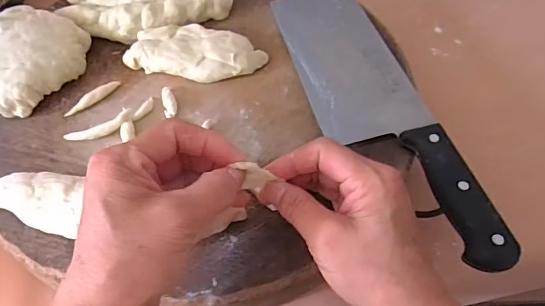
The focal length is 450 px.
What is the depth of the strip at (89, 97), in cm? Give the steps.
Edge pixels: (64, 115), (120, 82)
Real size: about 5.3 cm
Size in pixels = sqrt((120 - 64)^2 + (115 - 82)^2) = 65 px
Depth = focal length * real size / size in pixels = 450 * 5.3 / 65 = 36.7 cm
